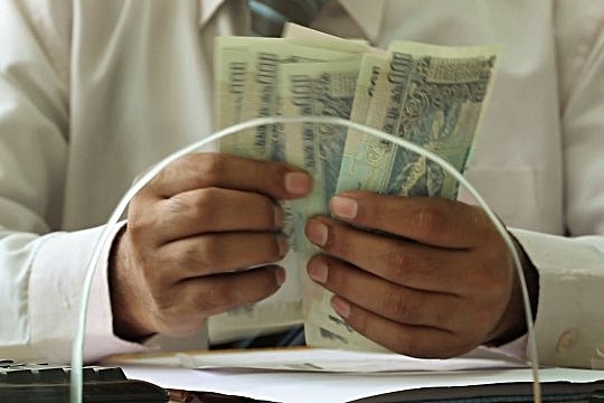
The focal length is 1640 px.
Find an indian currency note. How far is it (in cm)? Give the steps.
Location: (421, 119)
Edges: (315, 345), (454, 49)
Size in pixels = √((454 - 315)² + (345 - 49)²) = 327 px
Physical size ≈ 15.2 cm
Distance = focal length × physical size / size in pixels = 1640 × 15.2 / 327 = 76.2 cm
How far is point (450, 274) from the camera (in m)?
0.798
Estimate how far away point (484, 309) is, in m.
0.820
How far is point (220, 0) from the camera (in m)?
0.981
